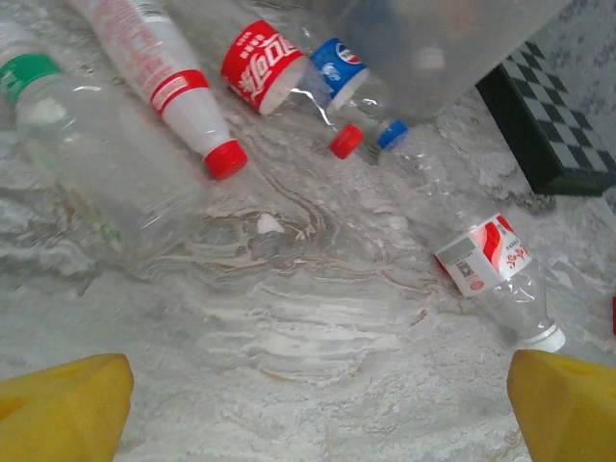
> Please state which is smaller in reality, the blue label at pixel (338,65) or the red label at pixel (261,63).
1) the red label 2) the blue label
2
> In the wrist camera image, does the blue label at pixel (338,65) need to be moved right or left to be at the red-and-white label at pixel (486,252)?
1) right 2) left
1
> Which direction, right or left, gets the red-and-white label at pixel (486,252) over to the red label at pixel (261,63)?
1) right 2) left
2
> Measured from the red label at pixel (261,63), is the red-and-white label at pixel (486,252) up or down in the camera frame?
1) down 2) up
1
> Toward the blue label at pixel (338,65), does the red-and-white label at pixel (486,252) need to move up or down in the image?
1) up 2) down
1
